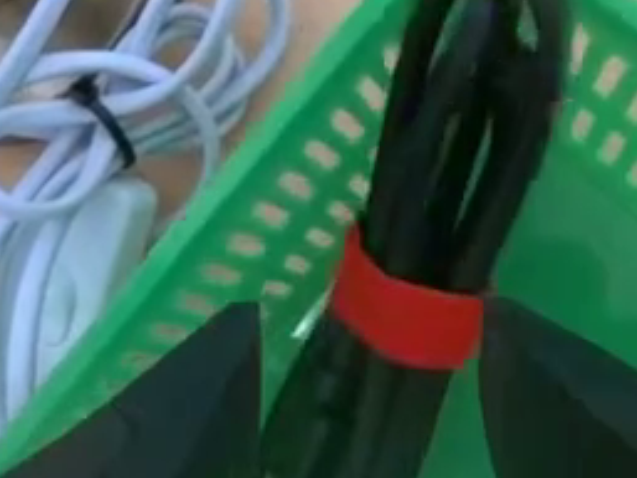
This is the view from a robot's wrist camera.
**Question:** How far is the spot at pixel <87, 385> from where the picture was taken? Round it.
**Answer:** Approximately 14 centimetres

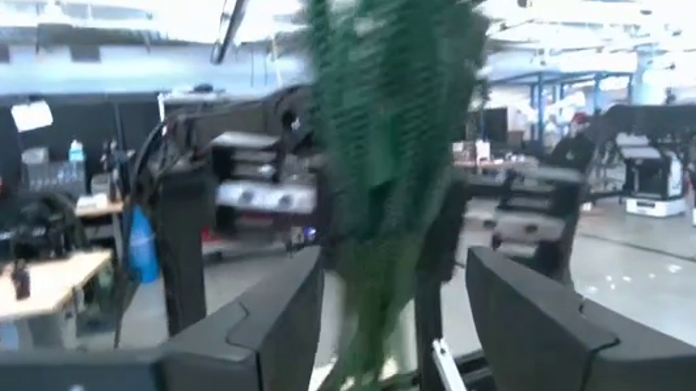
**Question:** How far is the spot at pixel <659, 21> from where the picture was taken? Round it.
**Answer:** Approximately 462 centimetres

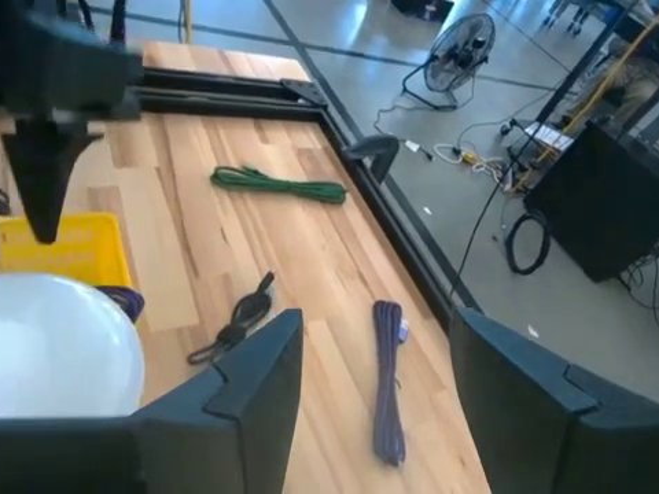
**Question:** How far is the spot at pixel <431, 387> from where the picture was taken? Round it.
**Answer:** Approximately 44 centimetres

